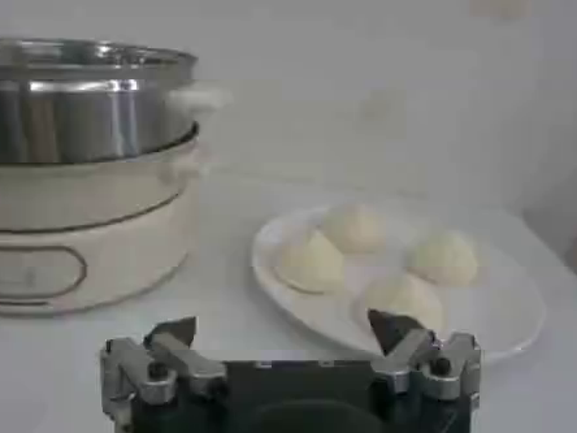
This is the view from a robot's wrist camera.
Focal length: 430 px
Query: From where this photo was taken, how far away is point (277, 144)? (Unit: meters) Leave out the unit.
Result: 0.751
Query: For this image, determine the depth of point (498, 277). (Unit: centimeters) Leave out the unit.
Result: 49.3
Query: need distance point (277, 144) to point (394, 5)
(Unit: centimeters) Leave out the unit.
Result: 28.2
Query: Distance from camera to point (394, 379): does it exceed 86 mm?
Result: yes
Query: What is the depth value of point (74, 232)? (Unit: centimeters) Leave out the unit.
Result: 35.3
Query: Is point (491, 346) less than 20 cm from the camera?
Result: no
